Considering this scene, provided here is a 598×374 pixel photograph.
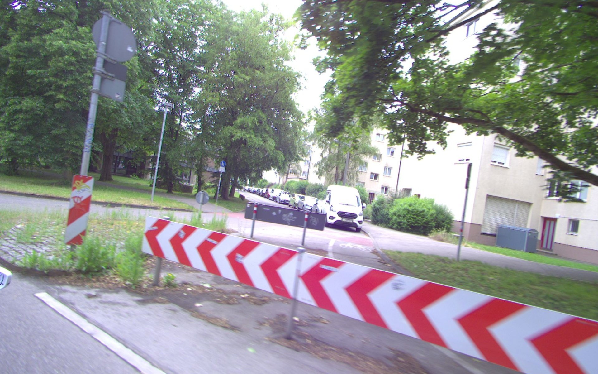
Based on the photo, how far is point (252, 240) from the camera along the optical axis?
9051 mm

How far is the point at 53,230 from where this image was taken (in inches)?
233

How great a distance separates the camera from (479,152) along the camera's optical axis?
772 inches

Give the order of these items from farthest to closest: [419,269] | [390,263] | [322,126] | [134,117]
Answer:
[134,117] → [322,126] → [390,263] → [419,269]

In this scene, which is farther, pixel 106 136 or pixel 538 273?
pixel 106 136

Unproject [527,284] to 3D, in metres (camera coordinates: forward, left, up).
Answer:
(6.87, -5.08, -1.90)

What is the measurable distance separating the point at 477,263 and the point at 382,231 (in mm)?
8859

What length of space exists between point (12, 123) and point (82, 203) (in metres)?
15.7

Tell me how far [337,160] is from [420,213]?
2222 cm

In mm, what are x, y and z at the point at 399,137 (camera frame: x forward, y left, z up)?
(11136, -3605, 2003)

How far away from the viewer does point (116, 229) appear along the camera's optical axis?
6.89m

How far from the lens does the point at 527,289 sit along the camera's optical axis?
6.34m

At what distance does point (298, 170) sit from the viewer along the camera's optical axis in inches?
3101

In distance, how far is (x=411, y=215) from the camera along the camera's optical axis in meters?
18.4

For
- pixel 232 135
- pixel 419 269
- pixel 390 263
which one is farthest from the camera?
pixel 232 135

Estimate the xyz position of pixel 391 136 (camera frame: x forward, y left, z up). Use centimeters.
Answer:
(1138, -338, 210)

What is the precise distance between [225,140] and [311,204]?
991cm

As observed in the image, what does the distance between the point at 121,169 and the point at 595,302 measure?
5127cm

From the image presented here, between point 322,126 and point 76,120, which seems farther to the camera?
point 76,120

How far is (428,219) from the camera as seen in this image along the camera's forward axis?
59.7 ft

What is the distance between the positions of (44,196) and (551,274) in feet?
58.3

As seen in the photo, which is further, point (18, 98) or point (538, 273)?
point (18, 98)

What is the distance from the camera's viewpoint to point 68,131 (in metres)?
16.0
